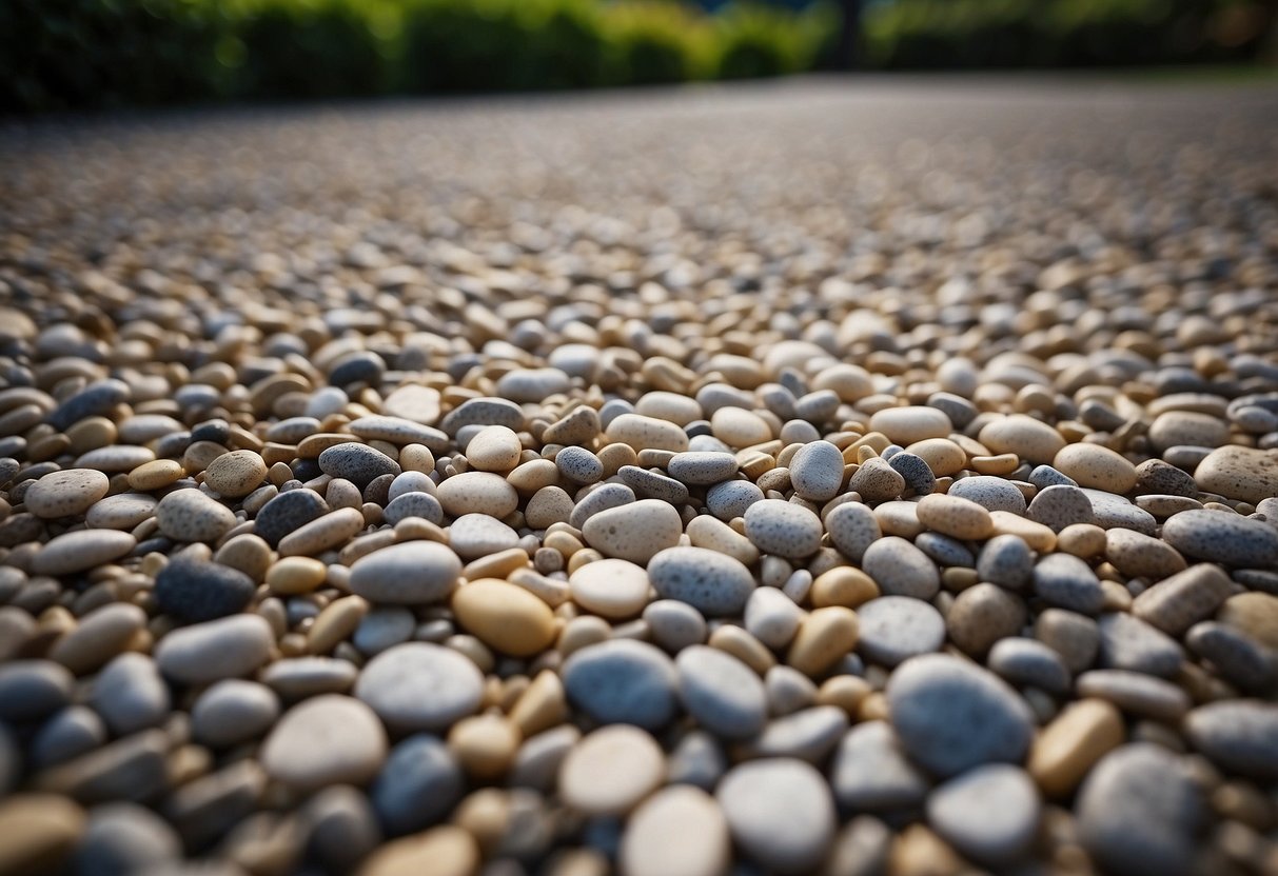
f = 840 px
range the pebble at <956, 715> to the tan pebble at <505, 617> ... 4 in
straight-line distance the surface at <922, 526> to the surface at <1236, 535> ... 3 in
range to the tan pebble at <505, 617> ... 8 in
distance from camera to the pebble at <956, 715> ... 7 in
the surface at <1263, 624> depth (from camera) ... 7 in
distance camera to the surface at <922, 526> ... 9 in
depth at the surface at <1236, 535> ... 8 in
